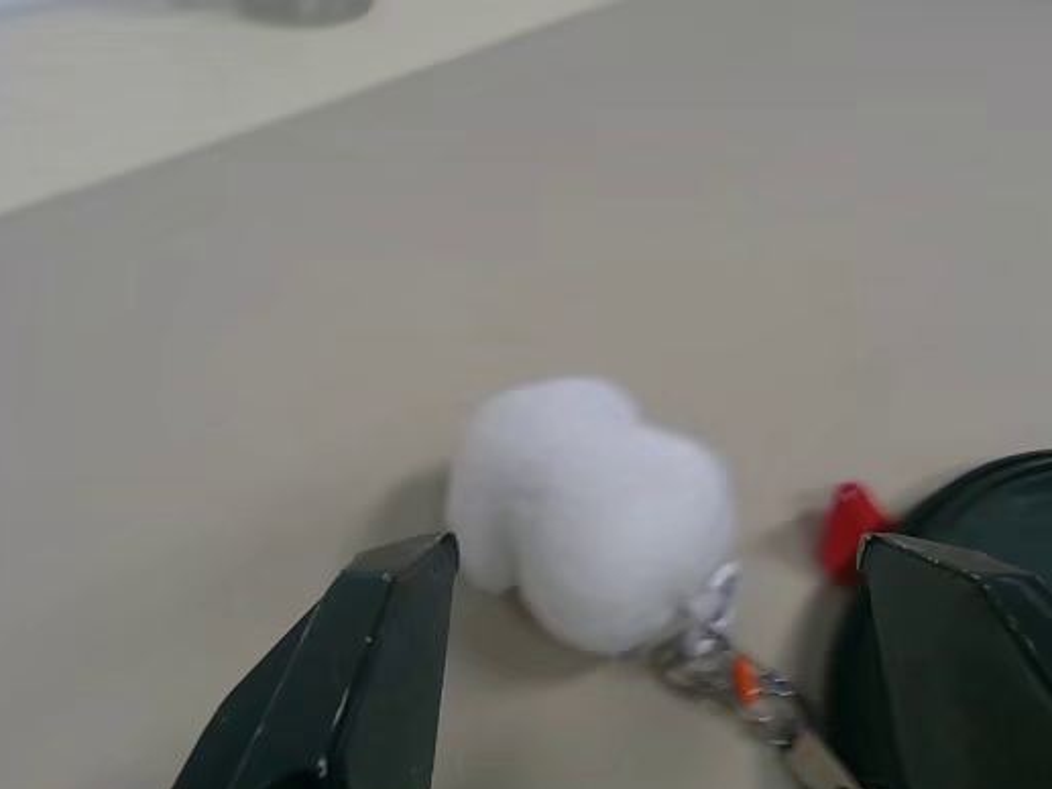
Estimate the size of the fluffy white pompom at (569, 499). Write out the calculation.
Real size ≈ 5.9 cm
Opposite edges: (466, 435), (702, 583)
Size in pixels = √((702 - 466)² + (583 - 435)²) = 279 px
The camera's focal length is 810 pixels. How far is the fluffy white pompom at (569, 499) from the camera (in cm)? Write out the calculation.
Depth = focal length · real size / size in pixels = 810 · 5.9 / 279 = 17.1 cm
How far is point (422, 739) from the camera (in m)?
0.081
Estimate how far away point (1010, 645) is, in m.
0.070
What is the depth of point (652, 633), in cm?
16.5
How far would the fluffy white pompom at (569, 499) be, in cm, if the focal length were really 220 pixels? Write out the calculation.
Depth = focal length · real size / size in pixels = 220 · 5.9 / 279 = 4.7 cm
